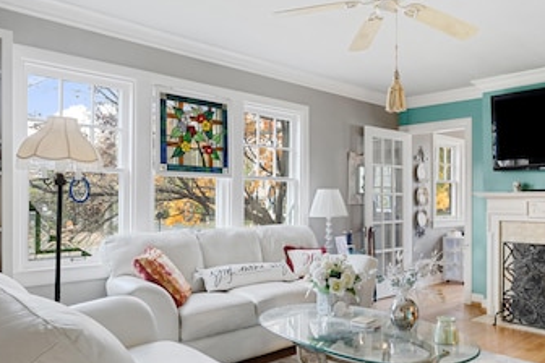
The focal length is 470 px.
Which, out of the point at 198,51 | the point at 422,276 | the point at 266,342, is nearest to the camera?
the point at 422,276

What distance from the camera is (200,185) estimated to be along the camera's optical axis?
451 centimetres

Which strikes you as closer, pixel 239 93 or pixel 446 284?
pixel 239 93

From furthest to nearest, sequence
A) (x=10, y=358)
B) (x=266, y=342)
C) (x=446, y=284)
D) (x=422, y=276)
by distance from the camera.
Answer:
(x=446, y=284) > (x=266, y=342) > (x=422, y=276) > (x=10, y=358)

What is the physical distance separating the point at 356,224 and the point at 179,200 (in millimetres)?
2158

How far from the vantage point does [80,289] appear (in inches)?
144

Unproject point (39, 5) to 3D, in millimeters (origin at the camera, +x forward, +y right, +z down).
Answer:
(3522, -1524, -1171)

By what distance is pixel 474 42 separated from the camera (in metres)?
3.83

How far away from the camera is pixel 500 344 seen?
12.1 feet

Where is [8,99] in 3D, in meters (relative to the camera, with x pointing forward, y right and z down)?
(3.22, -1.59, -0.49)

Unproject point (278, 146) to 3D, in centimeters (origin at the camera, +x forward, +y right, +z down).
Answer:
(504, 9, -36)

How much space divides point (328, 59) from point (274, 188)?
1.43 m

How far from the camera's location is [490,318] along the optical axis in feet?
14.7

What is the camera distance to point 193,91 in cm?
434

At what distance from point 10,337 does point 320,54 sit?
3.83m

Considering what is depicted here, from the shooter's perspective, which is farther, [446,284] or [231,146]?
[446,284]

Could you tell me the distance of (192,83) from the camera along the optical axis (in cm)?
431

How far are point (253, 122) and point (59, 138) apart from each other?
7.12ft

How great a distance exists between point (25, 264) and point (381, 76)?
365 centimetres

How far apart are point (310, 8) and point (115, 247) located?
223 centimetres

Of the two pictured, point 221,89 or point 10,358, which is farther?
point 221,89

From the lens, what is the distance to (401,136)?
5.73 meters

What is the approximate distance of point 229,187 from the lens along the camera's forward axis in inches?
180
